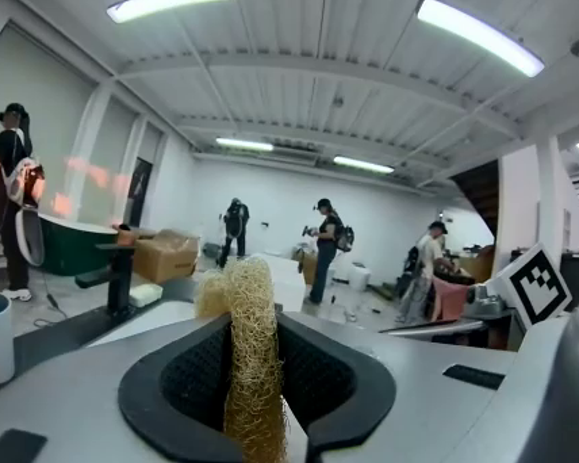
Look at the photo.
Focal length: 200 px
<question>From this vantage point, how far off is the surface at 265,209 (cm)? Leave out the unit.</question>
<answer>481.3</answer>
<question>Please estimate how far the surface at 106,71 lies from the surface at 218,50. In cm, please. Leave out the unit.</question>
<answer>175.6</answer>
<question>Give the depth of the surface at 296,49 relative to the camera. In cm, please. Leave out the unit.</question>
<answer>171.3</answer>
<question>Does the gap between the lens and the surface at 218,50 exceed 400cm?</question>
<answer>no</answer>
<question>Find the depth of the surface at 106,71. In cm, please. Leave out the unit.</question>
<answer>163.6</answer>
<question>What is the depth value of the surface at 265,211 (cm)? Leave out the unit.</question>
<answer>481.5</answer>
